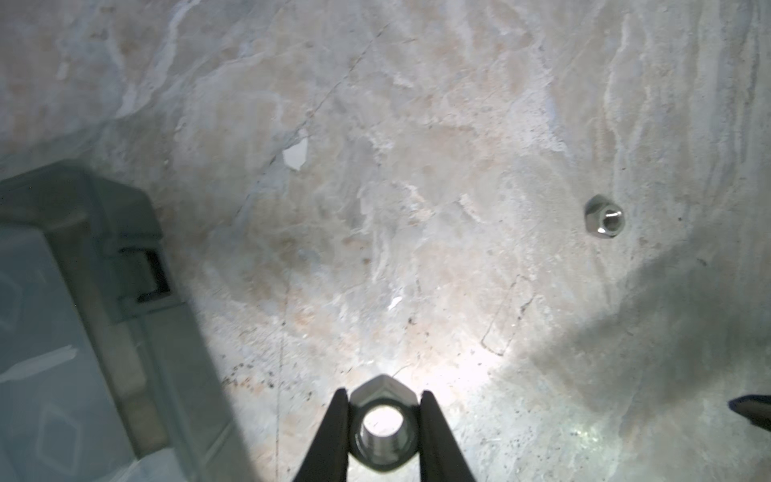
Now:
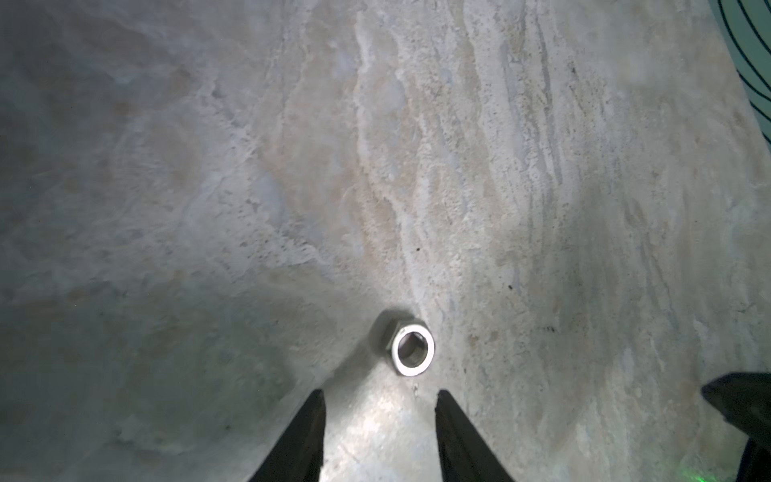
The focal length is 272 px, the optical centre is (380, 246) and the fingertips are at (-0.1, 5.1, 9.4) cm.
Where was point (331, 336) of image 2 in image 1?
[561, 198]
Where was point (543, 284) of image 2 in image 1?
[706, 228]
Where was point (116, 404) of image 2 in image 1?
[462, 185]
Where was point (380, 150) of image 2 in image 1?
[616, 101]
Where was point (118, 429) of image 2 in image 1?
[460, 197]
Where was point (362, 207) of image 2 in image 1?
[596, 131]
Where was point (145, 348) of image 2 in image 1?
[479, 165]
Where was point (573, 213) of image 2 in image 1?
[748, 187]
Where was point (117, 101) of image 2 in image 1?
[498, 42]
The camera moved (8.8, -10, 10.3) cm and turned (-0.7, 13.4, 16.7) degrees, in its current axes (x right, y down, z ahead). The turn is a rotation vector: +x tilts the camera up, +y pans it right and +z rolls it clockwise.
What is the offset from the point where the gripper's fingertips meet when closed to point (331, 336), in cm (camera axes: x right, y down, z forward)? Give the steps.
Same point in image 1: (561, 198)
Lens distortion: small
Without the rotation = (561, 198) rotated by (0.7, -13.4, -16.7) degrees = (463, 164)
Shift in y = 164 − 336 = -172 px
Pixels from centre = 164 − 246 = -82 px
Depth = (focal length × move down − pixels from centre × move ahead) / shift = (272 × (-10) − (-82) × 10.3) / (-172) = (-2720 − (-844.6)) / (-172) = -1875.4 / (-172) = 10.9 cm
Right of the camera ≈ -2.0 cm
Down from the camera ≈ 3.4 cm
From the fingertips = (right, down, depth) − fingertips = (-2.0, 3.4, 10.9) − (-0.1, 5.1, 9.4) = (-1.9, -1.7, 1.5) cm
Between the fingers? no
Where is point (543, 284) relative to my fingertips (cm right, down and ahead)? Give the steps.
Same point in image 1: (706, 228)
Lens distortion: small
Without the rotation = (706, 228) rotated by (0.7, -13.4, -16.7) degrees = (570, 162)
Shift in y = 162 − 284 = -122 px
Pixels from centre = 162 − 246 = -84 px
Depth = (focal length × move down − pixels from centre × move ahead) / shift = (272 × (-10) − (-84) × 10.3) / (-122) = (-2720 − (-865.2)) / (-122) = -1854.8 / (-122) = 15.2 cm
Right of the camera ≈ 9.2 cm
Down from the camera ≈ 2.0 cm
From the fingertips = (right, down, depth) − fingertips = (9.2, 2.0, 15.2) − (-0.1, 5.1, 9.4) = (9.3, -3.1, 5.8) cm
Between the fingers? no
